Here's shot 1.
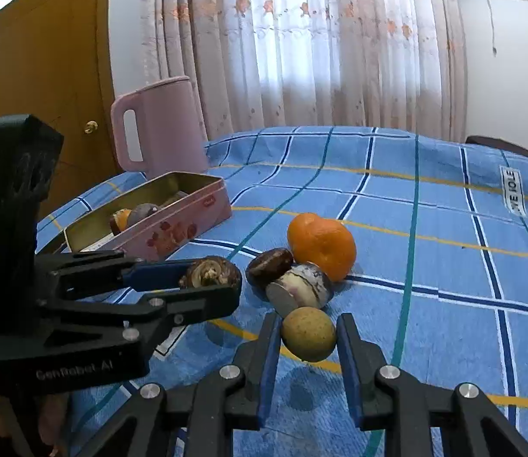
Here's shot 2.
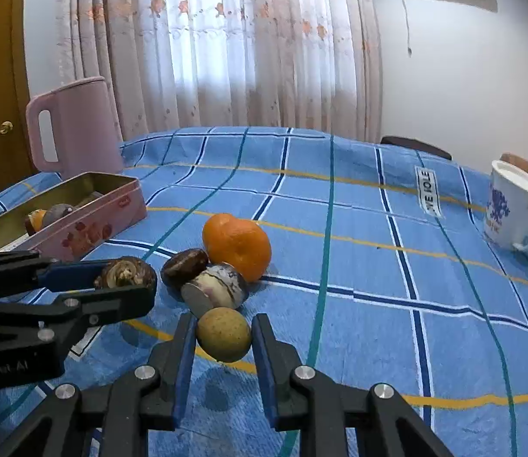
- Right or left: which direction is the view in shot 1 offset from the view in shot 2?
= left
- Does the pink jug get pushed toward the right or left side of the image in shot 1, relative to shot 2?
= right
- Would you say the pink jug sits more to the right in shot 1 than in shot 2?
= yes
